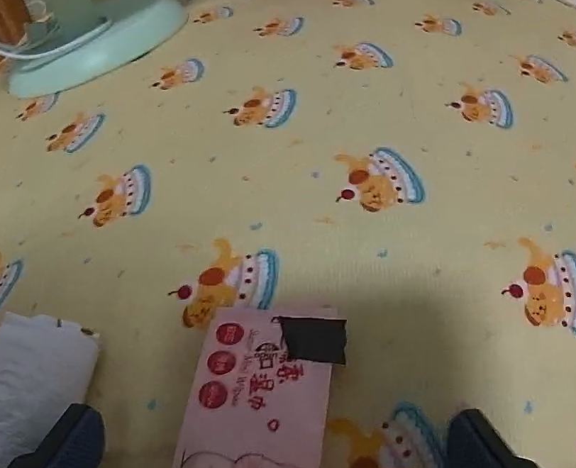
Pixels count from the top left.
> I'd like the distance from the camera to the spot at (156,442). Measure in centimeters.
Around 11.7 cm.
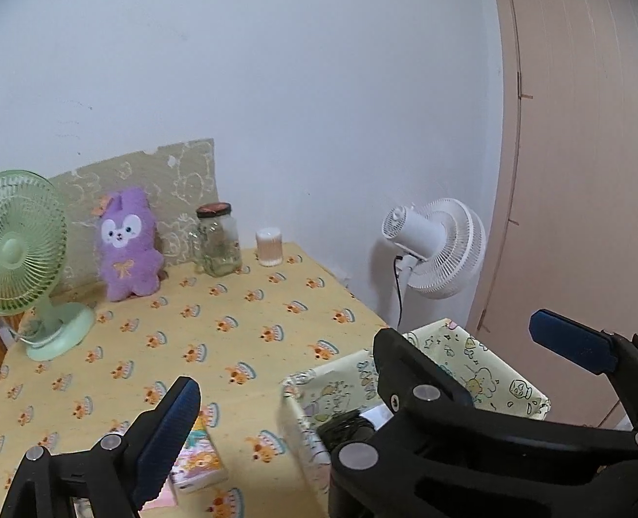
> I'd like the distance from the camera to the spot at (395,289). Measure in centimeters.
Around 84.9 cm.
